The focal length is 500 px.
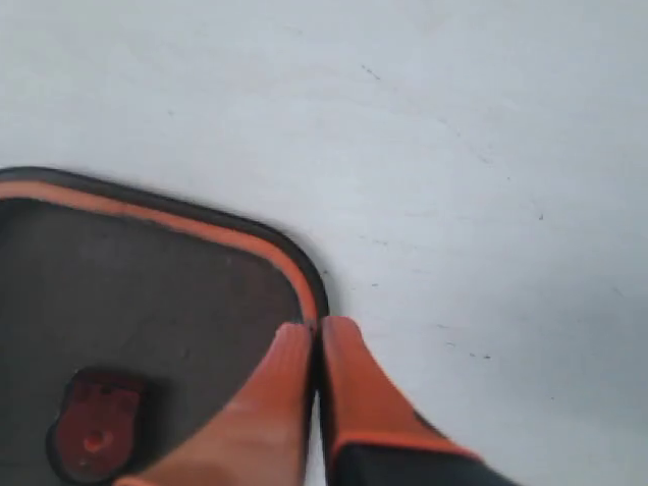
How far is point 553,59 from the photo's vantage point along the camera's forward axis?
0.725 feet

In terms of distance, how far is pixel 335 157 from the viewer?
0.685 ft

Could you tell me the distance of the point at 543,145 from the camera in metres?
0.22

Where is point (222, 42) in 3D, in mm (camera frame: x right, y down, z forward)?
(-41, -81, 199)

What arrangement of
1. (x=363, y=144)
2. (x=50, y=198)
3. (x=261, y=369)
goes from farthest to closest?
(x=363, y=144)
(x=50, y=198)
(x=261, y=369)

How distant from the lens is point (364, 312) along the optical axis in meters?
0.21

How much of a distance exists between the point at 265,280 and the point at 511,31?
0.497 ft

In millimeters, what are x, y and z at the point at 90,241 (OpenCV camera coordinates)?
(-91, 0, 196)

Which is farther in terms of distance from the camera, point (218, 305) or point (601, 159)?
point (601, 159)

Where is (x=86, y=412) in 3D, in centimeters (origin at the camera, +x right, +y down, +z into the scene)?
(-9.0, 6.4, 19.5)

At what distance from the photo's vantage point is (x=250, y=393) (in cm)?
8.4

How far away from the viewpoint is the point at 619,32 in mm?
225

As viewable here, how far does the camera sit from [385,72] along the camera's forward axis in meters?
0.21

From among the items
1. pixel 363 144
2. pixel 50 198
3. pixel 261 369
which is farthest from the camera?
pixel 363 144

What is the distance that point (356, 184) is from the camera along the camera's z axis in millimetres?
211

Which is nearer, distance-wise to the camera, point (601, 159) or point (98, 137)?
point (98, 137)

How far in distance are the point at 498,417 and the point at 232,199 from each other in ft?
0.49

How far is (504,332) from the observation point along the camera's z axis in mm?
224

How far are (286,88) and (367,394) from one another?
151mm

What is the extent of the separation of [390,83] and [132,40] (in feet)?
0.34

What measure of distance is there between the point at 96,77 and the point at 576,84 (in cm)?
20.3

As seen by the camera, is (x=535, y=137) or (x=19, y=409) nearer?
(x=19, y=409)

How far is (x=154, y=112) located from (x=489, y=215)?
0.15m
